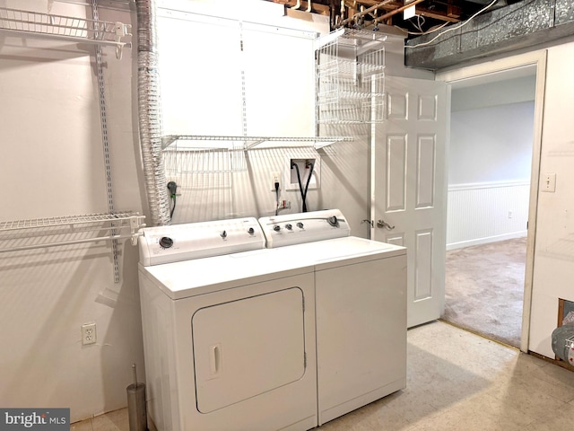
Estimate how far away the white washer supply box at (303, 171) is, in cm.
271.3
